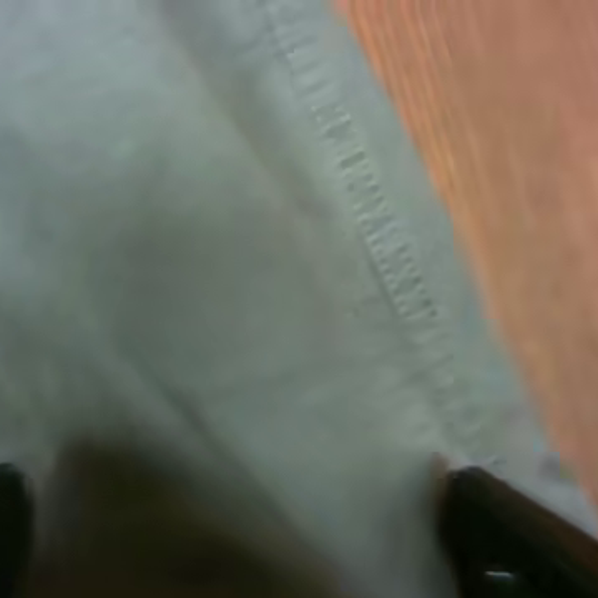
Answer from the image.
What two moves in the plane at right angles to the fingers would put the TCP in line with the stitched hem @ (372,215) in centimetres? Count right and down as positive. +3.8, -2.9
